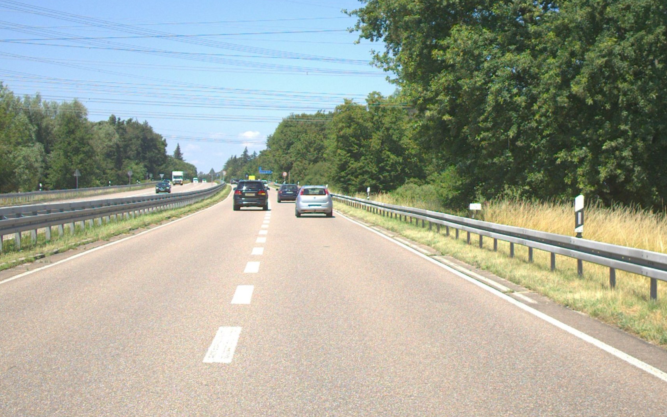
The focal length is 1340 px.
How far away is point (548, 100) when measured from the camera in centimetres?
4517

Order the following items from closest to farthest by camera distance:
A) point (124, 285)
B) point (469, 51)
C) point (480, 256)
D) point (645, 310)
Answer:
point (645, 310) < point (124, 285) < point (480, 256) < point (469, 51)

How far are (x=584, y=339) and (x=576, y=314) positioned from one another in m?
2.69

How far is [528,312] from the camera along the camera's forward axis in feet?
53.1

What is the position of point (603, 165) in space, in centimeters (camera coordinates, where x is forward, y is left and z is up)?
(3798, -764, 121)

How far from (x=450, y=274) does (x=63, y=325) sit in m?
9.86

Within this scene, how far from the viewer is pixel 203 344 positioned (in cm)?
1285

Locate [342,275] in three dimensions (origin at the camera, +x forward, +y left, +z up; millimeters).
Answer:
(22567, -154, -1114)

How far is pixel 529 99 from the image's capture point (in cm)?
3999

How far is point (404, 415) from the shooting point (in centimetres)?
891

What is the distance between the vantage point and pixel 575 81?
126 ft

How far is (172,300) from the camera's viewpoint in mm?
17738

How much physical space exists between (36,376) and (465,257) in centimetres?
1817

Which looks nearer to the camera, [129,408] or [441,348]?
[129,408]

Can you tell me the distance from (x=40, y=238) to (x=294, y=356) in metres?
21.4

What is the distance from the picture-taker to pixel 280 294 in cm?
1875

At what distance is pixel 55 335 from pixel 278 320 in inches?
108

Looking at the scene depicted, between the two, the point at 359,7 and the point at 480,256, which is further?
the point at 359,7

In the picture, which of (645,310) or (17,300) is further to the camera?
(17,300)

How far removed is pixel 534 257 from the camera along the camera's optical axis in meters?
26.3

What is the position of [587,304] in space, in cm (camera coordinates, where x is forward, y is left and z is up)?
(1646, -311, -117)

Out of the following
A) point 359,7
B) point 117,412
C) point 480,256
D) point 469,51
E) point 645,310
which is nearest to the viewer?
point 117,412

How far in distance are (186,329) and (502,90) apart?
27091mm
